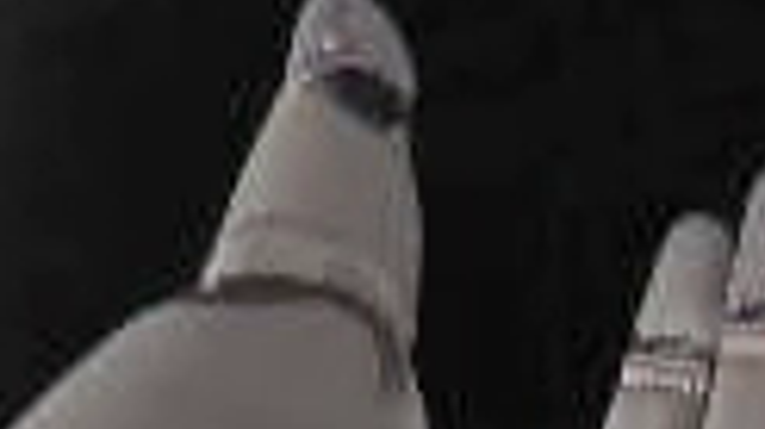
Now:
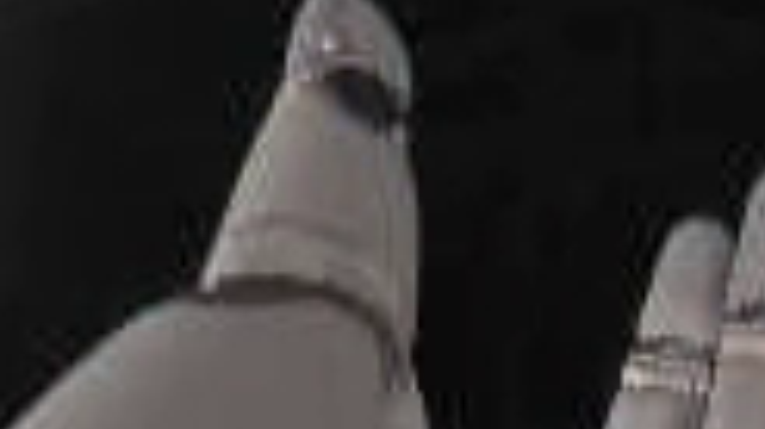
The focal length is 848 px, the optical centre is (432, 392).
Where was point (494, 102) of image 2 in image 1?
[523, 87]
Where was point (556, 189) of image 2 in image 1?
[586, 173]
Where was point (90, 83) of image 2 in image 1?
[118, 75]
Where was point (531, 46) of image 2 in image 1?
[559, 31]
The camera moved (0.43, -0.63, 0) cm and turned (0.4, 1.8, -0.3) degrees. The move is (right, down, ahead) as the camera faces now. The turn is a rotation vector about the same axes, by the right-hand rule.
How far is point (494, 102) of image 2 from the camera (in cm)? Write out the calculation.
In image 1: (523, 87)
Lens distortion: too large to triangulate
Depth by eye ≈ 92.1 cm
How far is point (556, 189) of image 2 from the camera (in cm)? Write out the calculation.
In image 1: (586, 173)
Lens distortion: too large to triangulate
Depth by eye ≈ 85.8 cm
